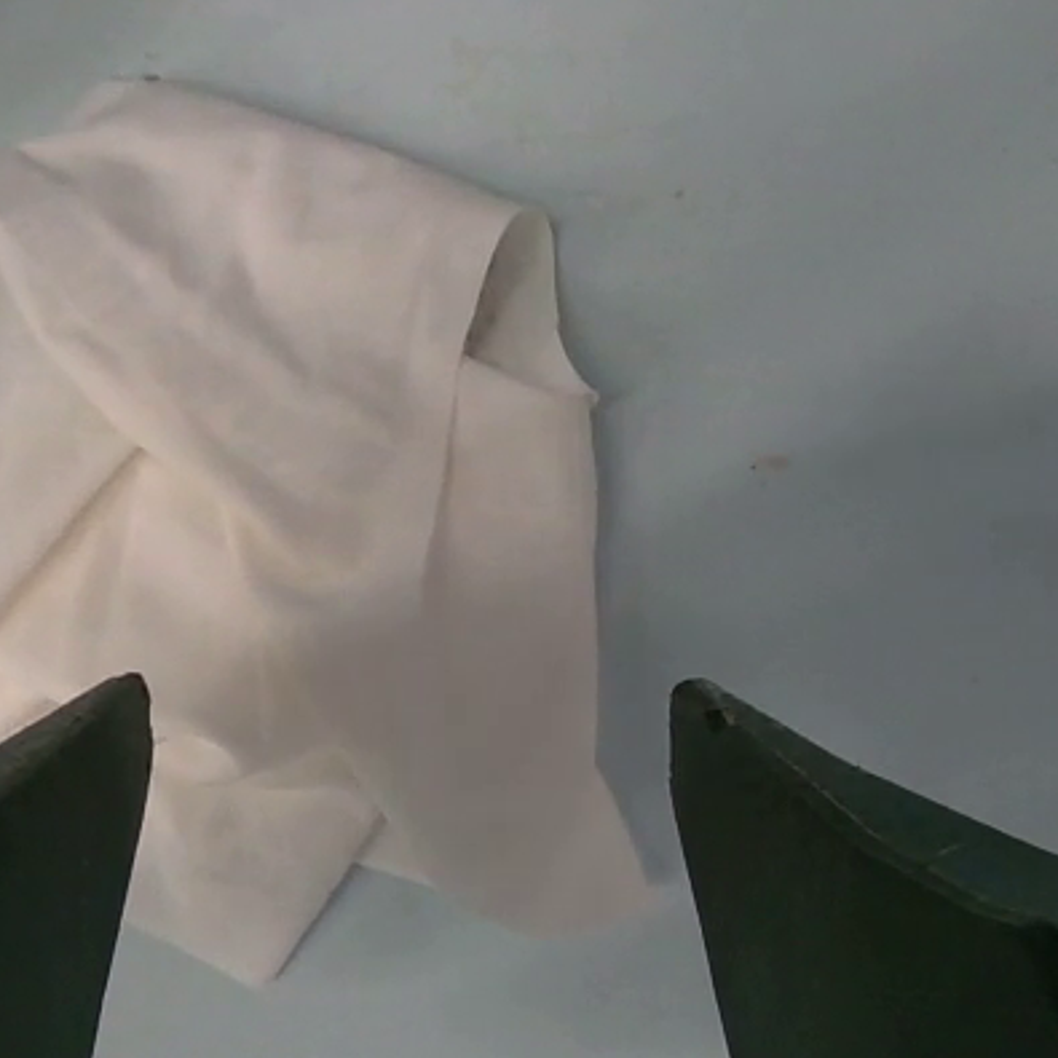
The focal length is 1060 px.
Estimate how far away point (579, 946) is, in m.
0.20
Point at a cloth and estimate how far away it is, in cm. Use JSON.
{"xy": [215, 413], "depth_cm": 19.9}
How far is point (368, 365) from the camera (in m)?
0.19
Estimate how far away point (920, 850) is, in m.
0.08
